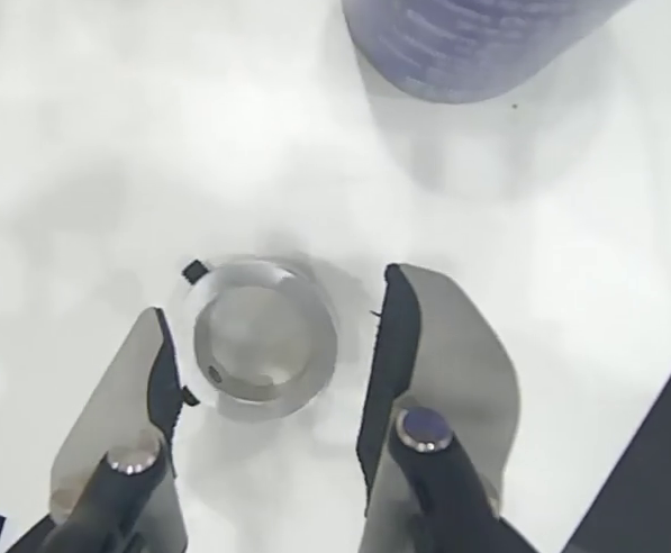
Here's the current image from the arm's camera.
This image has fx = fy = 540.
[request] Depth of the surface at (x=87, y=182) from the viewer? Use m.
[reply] It's roughly 0.166 m from the lens.
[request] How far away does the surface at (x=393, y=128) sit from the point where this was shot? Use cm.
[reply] Its depth is about 16.0 cm.
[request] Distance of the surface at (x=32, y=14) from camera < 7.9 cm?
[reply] no
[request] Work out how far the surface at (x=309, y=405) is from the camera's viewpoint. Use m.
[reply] 0.173 m, roughly.
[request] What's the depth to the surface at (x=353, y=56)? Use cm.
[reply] Around 15.8 cm.
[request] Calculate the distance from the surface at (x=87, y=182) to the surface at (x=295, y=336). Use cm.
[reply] Around 8.2 cm, point to point.
